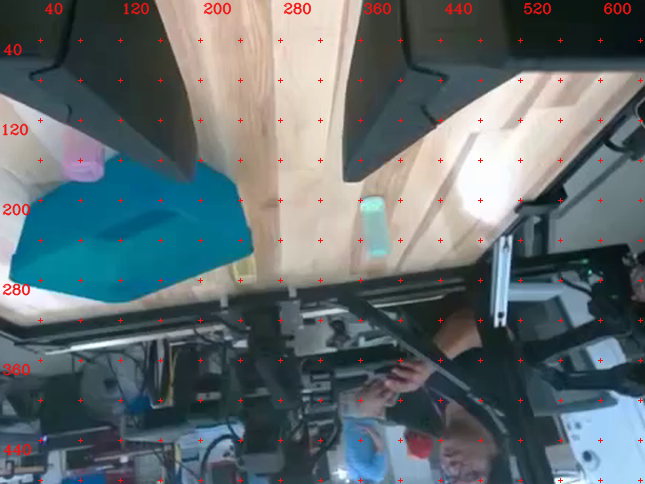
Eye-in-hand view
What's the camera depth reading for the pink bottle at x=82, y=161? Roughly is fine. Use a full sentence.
The estimated depth of the pink bottle at x=82, y=161 from the camera is 28 centimeters.

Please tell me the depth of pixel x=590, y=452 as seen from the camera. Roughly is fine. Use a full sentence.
Pixel x=590, y=452 appears at a camera distance of 323 centimeters.

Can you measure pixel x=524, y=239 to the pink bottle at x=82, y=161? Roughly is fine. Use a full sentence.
The 3D distance between pixel x=524, y=239 and the pink bottle at x=82, y=161 comes to 72 centimeters.

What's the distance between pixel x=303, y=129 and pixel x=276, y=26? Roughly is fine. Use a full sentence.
Going straight from pixel x=303, y=129 to pixel x=276, y=26 covers 10 centimeters.

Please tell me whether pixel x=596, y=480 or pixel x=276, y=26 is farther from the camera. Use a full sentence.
Ranking pixel x=596, y=480 and pixel x=276, y=26 by depth, the farther comes out as pixel x=596, y=480.

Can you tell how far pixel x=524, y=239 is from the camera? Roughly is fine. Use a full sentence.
Seen from the camera, pixel x=524, y=239 lies at a depth of 80 centimeters.

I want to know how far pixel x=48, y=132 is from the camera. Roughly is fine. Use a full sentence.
From the lens, pixel x=48, y=132 is about 33 centimeters away.

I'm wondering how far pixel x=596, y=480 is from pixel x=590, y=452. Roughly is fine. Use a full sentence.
In the real scene, pixel x=590, y=452 and pixel x=596, y=480 are separated by 17 centimeters, point to point.

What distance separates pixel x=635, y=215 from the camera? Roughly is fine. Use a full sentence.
From where the picture was taken, pixel x=635, y=215 is about 276 centimeters away.

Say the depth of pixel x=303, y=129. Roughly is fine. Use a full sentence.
Relative to the camera, pixel x=303, y=129 sits at a depth of 38 centimeters.

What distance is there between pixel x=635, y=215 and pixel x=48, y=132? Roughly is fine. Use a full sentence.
As the crow flies, pixel x=635, y=215 to pixel x=48, y=132 is 317 centimeters.

